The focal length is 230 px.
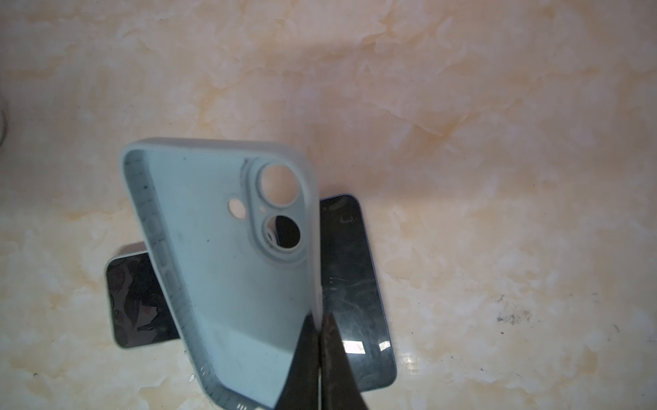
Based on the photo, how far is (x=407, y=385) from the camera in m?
0.188

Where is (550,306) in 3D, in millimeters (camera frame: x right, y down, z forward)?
(184, 81, 184)

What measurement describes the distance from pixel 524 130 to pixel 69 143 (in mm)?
399

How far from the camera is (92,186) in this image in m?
0.208

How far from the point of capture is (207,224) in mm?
94

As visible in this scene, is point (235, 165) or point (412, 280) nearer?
point (235, 165)

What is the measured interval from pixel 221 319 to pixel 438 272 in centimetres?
16.5

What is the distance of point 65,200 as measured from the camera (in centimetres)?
20.9

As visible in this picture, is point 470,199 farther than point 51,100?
No

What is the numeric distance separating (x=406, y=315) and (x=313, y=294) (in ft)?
0.454

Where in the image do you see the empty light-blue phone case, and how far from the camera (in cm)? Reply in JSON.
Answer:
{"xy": [228, 270], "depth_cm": 9.9}

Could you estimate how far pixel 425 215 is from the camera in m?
0.191

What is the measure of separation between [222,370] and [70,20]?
1.032ft

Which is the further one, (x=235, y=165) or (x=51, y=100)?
(x=51, y=100)

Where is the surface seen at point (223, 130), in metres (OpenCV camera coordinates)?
(-0.085, -0.055, 0.203)

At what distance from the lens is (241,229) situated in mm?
90

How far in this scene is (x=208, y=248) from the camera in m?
0.098

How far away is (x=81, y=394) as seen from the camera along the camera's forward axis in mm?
202
